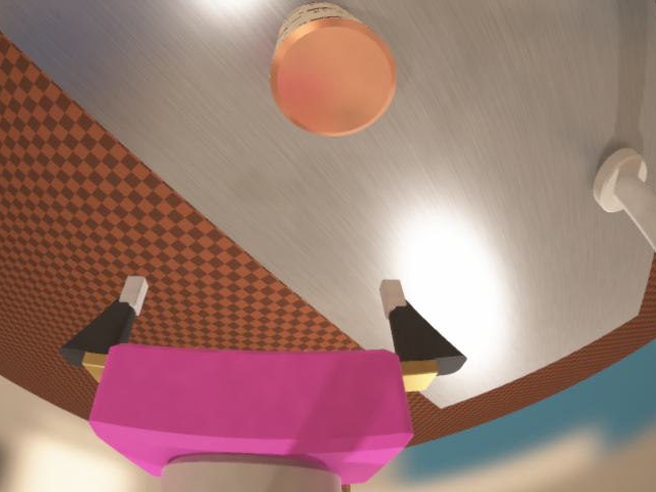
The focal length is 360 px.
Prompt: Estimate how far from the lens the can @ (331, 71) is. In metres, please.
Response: roughly 0.162 m

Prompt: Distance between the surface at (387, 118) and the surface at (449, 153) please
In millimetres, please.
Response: roughly 76 mm

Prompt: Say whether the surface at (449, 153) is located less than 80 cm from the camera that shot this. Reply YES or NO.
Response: YES

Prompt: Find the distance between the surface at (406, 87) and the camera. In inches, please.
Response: roughly 11.3 in

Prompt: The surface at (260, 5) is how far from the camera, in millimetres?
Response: roughly 230 mm

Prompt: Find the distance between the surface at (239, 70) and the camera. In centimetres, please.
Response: roughly 26.6 cm

